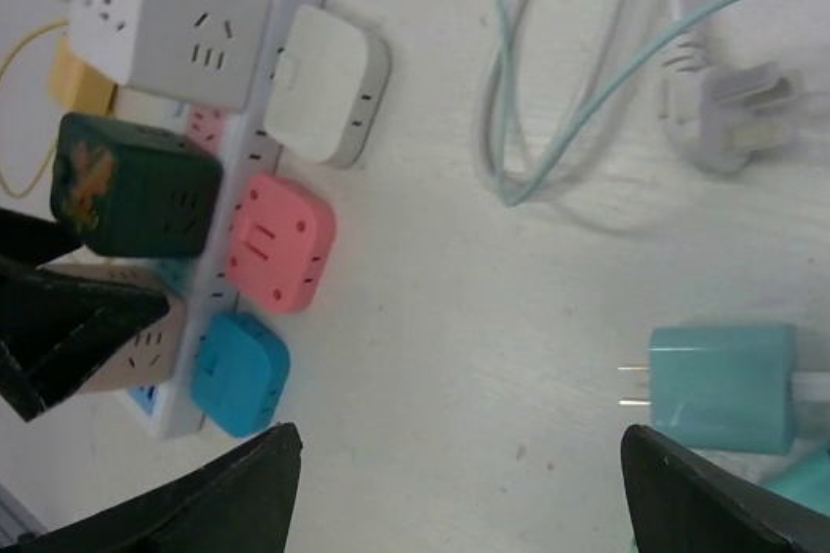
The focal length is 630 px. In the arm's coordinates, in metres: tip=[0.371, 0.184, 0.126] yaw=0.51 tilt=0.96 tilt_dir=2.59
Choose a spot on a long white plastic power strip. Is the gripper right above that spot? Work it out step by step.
Long white plastic power strip: pixel (165, 409)
Spot straight below the gripper: (631, 391)
Error right in the image ≈ -0.284 m
Error up in the image ≈ -0.029 m
Image right, in the arm's axes = (cos(yaw), sin(yaw)) = (cos(0.51), sin(0.51)) = (0.873, 0.488)
Image up, in the arm's axes = (-sin(yaw), cos(yaw)) = (-0.488, 0.873)
Move = error right · image right + error up · image up = -0.284 · (0.873, 0.488) + (-0.029) · (-0.488, 0.873) = (-0.234, -0.164) m
Goal = tip + move = (0.371, 0.184) + (-0.234, -0.164) = (0.137, 0.020) m
Distance to move = √((-0.234)² + (-0.164)²) = 0.286 m
Lined up (within 0.02 m)? 0.286 ≥ 0.02, so no
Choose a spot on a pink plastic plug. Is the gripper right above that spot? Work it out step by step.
Pink plastic plug: pixel (285, 227)
Spot straight below the gripper: (631, 391)
Error right in the image ≈ -0.174 m
Error up in the image ≈ 0.074 m
Image right, in the arm's axes = (cos(yaw), sin(yaw)) = (cos(0.51), sin(0.51)) = (0.873, 0.488)
Image up, in the arm's axes = (-sin(yaw), cos(yaw)) = (-0.488, 0.873)
Move = error right · image right + error up · image up = -0.174 · (0.873, 0.488) + 0.074 · (-0.488, 0.873) = (-0.188, -0.020) m
Goal = tip + move = (0.371, 0.184) + (-0.188, -0.020) = (0.183, 0.164) m
Distance to move = √((-0.188)² + (-0.020)²) = 0.189 m
Lined up (within 0.02 m)? 0.189 ≥ 0.02, so no
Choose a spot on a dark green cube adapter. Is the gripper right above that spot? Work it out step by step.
Dark green cube adapter: pixel (133, 187)
Spot straight below the gripper: (631, 391)
Error right in the image ≈ -0.208 m
Error up in the image ≈ 0.089 m
Image right, in the arm's axes = (cos(yaw), sin(yaw)) = (cos(0.51), sin(0.51)) = (0.873, 0.488)
Image up, in the arm's axes = (-sin(yaw), cos(yaw)) = (-0.488, 0.873)
Move = error right · image right + error up · image up = -0.208 · (0.873, 0.488) + 0.089 · (-0.488, 0.873) = (-0.225, -0.024) m
Goal = tip + move = (0.371, 0.184) + (-0.225, -0.024) = (0.146, 0.160) m
Distance to move = √((-0.225)² + (-0.024)²) = 0.226 m
Lined up (within 0.02 m)? 0.226 ≥ 0.02, so no
